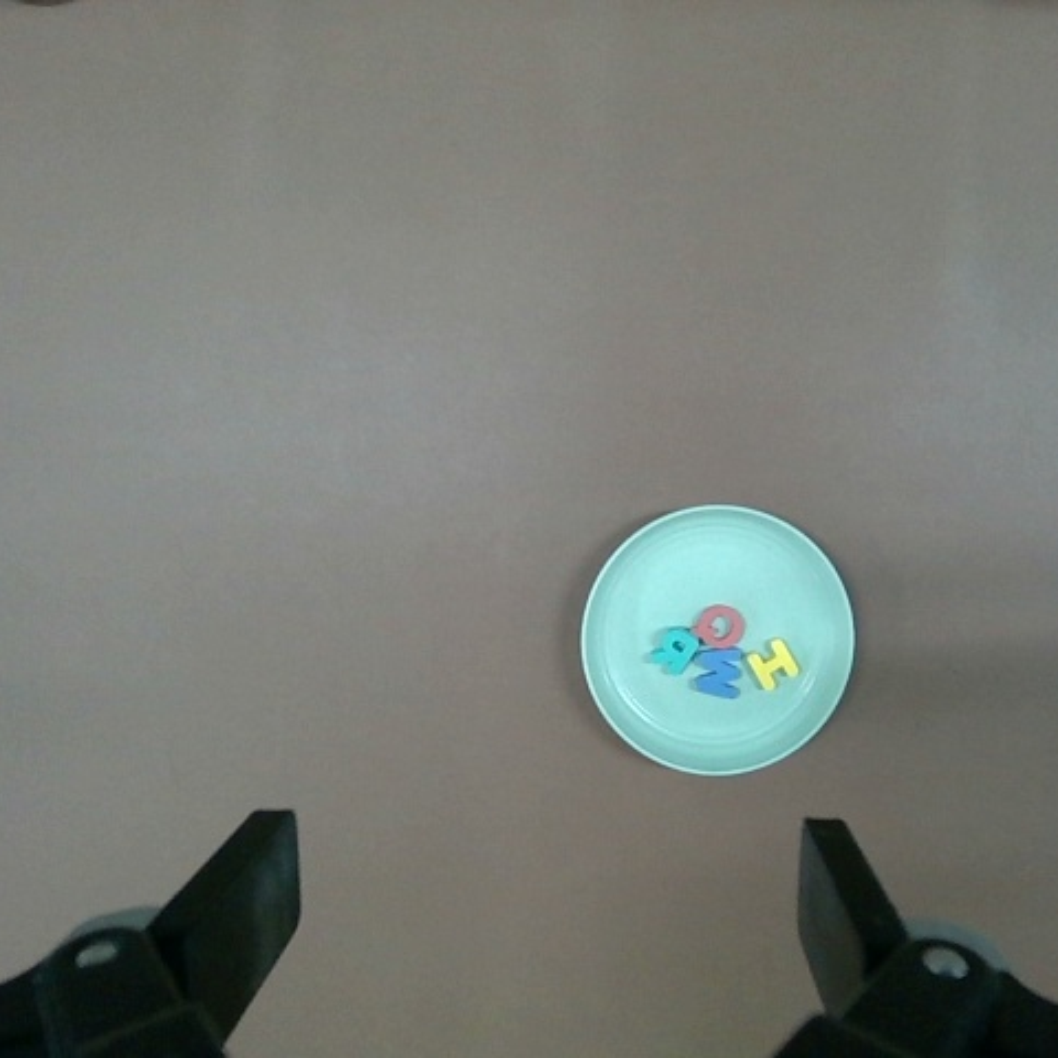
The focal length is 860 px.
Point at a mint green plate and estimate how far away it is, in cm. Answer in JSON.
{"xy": [702, 556], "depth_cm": 64.0}
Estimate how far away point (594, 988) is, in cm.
66.7
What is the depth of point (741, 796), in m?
0.657
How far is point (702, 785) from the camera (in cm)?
65.6
